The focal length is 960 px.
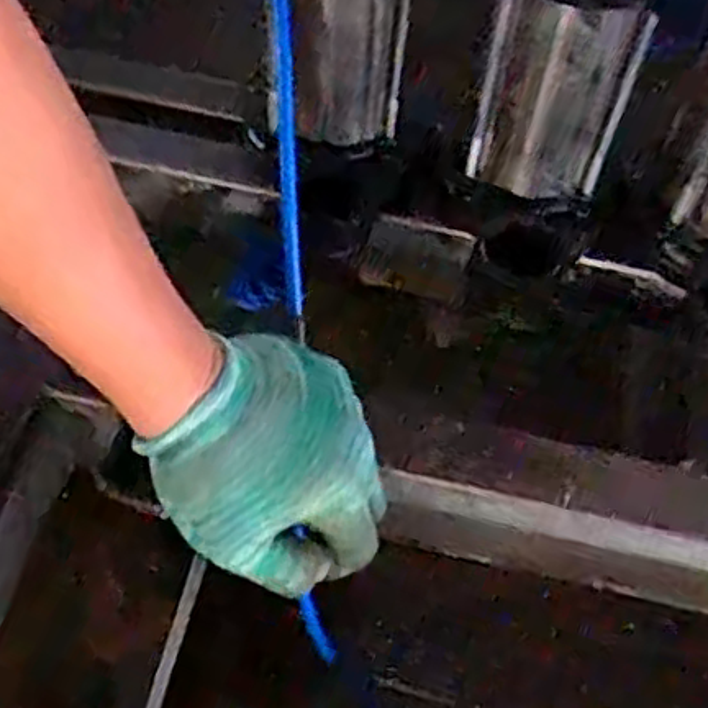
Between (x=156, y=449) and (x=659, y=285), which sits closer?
(x=156, y=449)

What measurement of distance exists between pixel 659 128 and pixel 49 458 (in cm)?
41.1

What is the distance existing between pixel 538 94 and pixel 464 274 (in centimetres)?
14.5

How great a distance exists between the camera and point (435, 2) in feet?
1.678

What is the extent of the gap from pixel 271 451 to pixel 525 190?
9.94 inches

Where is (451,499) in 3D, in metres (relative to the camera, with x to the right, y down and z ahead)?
(0.054, 0.080, 0.528)

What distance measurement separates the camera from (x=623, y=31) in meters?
0.479

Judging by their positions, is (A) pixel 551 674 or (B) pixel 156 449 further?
(A) pixel 551 674

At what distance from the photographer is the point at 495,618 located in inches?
23.67

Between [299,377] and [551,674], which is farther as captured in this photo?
[551,674]

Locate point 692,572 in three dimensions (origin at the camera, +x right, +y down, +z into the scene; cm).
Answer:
(20.3, 13.1, 56.9)

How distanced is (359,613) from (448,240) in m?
0.249

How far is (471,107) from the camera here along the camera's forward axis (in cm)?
55.5

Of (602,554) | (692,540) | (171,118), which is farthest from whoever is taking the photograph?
(171,118)

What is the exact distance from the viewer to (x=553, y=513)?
521 mm

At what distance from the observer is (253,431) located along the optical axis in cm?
43.9

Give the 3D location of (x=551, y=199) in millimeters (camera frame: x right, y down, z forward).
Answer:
(122, -95, 586)

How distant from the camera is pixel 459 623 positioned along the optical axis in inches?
23.90

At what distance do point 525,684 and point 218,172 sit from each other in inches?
15.07

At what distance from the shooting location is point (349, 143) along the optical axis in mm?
606

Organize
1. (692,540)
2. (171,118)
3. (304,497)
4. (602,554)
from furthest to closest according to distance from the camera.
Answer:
(171,118) → (602,554) → (692,540) → (304,497)

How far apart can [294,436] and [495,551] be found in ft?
0.691

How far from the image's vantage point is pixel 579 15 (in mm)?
477
